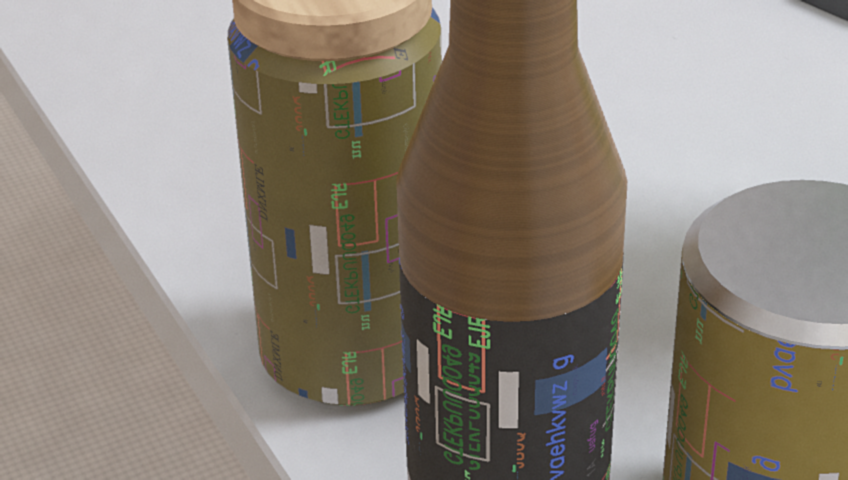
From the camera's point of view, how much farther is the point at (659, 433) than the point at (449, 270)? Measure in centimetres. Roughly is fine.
14 cm

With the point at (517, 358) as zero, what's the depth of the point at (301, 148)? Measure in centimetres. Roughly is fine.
7 cm

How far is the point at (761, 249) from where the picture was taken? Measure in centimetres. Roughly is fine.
46 cm

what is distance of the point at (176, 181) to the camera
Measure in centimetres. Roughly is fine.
69 cm

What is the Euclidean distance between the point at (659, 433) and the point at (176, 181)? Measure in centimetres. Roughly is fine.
24 cm

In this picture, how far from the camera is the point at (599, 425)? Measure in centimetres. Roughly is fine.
47 cm

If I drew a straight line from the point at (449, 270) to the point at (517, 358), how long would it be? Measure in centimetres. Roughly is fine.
3 cm

